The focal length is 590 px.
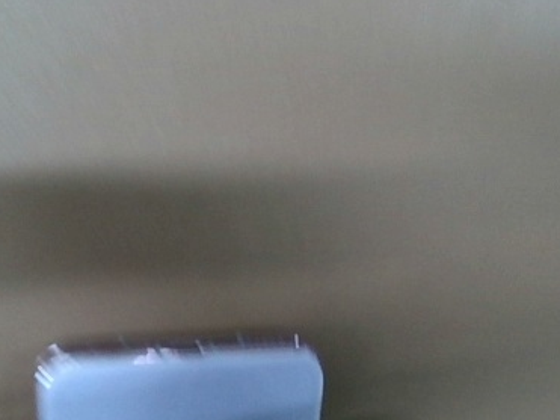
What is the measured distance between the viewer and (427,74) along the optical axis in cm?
18.0

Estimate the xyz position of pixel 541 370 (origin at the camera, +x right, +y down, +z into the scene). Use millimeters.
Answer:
(92, 57, 213)

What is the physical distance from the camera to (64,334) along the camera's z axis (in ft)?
0.50

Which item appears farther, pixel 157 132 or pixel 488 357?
pixel 488 357

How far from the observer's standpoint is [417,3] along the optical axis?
175 millimetres

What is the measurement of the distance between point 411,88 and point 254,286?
74 mm

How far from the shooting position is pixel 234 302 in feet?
0.55

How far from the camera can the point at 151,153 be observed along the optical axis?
157 mm

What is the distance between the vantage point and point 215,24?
15.7 cm

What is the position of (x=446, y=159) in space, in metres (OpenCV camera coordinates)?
(0.050, -0.015, 0.186)

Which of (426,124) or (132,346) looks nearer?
(132,346)

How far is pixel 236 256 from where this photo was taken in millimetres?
166

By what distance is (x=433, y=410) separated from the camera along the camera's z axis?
0.655ft

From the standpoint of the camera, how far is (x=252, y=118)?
0.540 ft

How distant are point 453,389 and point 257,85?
121 mm

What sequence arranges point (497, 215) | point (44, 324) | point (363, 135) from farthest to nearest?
point (497, 215) > point (363, 135) > point (44, 324)

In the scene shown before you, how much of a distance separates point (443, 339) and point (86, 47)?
0.464 feet

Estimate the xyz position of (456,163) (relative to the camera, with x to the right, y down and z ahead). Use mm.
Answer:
(54, -14, 188)

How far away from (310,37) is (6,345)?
4.65 inches

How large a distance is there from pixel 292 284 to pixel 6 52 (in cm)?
9.9

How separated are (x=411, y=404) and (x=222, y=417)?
0.248 feet

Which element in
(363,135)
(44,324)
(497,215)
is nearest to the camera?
(44,324)

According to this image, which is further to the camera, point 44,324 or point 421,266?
point 421,266
